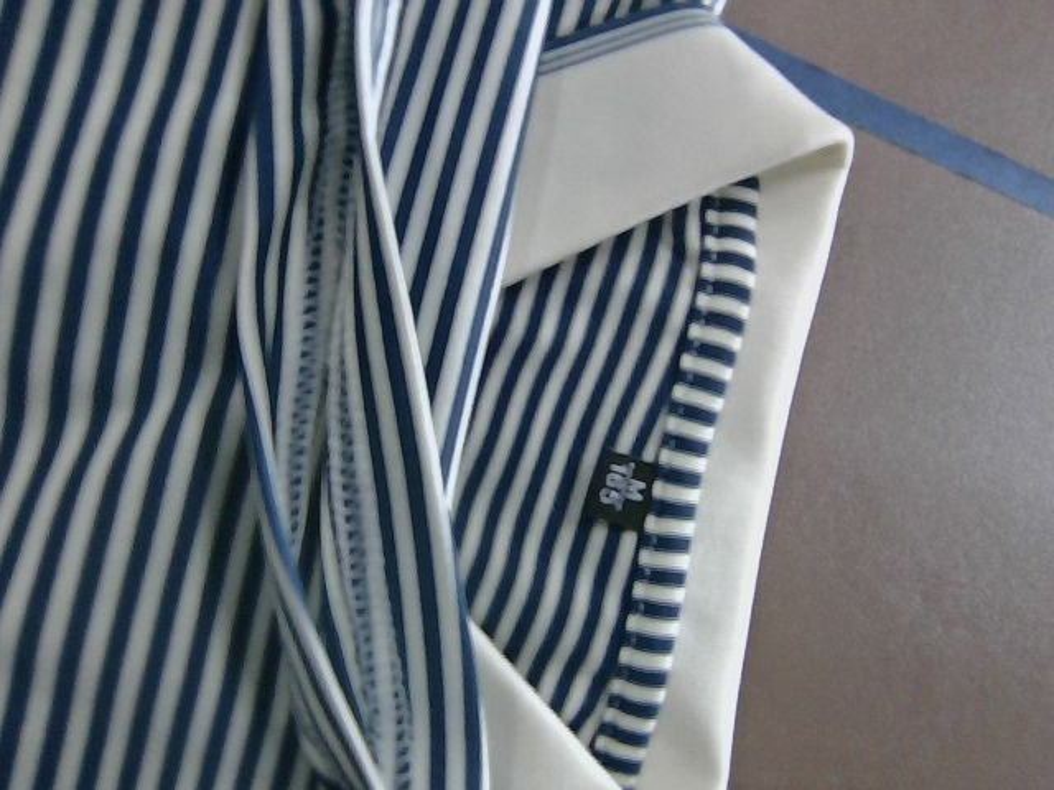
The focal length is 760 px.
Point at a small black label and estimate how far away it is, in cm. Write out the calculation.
Pixel: (620, 484)
Opposite edges: (611, 522), (632, 458)
Apparent size = sqrt((632 - 611)**2 + (522 - 458)**2) = 67 px
Physical size ~ 1.4 cm
Depth = focal length * physical size / apparent size = 760 * 1.4 / 67 = 15.9 cm
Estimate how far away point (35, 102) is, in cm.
12.7
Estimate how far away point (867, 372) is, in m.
0.188
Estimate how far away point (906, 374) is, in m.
0.192
